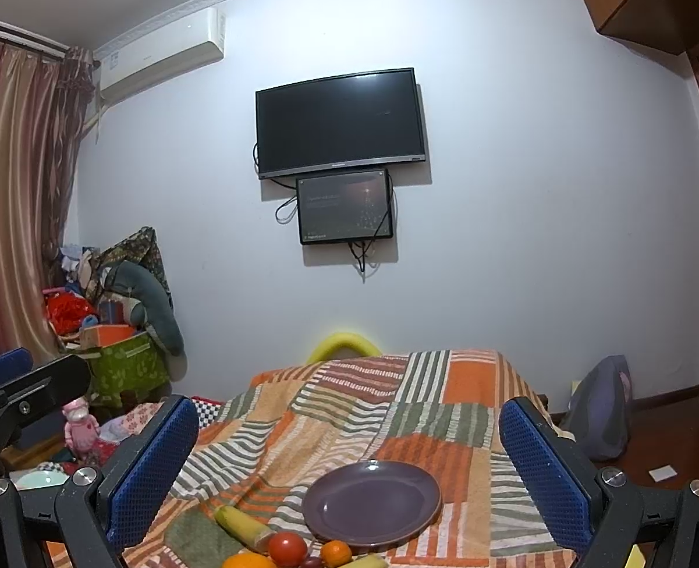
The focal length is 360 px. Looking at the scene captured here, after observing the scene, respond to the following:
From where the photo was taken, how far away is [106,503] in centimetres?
6.0

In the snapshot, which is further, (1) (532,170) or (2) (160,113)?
(2) (160,113)

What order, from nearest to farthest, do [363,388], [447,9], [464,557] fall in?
[464,557]
[363,388]
[447,9]

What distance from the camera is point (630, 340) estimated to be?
1370 millimetres

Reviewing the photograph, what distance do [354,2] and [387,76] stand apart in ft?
1.779

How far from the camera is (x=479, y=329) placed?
1.497m

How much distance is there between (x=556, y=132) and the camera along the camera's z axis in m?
1.333

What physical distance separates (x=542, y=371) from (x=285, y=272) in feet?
4.182

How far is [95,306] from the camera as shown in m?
1.512

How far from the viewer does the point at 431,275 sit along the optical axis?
1506 millimetres

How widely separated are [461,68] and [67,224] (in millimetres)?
2364

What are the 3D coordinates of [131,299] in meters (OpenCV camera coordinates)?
(-1.082, 0.065, 1.554)

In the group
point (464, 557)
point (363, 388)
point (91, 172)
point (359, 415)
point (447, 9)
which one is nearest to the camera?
point (464, 557)

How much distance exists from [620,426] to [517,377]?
88.4 cm

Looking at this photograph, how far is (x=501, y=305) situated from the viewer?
1469 millimetres

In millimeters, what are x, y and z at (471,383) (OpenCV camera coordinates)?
(276, 222, 757)

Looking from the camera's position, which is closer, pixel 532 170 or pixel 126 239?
pixel 532 170

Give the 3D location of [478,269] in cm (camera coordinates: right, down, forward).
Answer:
(54.8, -6.7, 147.0)

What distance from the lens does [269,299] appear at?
5.375 feet

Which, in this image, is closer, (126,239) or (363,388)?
(363,388)

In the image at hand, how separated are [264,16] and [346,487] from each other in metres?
2.042

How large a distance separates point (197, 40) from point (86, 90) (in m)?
0.949

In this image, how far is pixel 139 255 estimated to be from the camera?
5.309 ft
